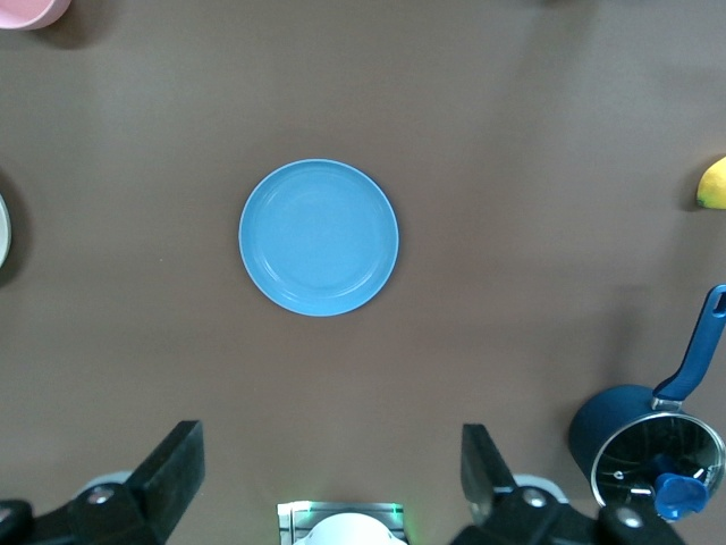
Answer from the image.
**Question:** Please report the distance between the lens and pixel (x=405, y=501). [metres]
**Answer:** 0.678

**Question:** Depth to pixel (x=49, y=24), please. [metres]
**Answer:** 0.505

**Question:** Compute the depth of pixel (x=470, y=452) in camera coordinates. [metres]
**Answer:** 0.134

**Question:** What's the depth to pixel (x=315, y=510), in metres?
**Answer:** 0.681

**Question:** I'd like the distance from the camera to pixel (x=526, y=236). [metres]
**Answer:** 0.576

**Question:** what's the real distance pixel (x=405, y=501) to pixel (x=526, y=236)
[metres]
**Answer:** 0.441

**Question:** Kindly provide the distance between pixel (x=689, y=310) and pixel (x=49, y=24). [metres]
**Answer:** 0.889

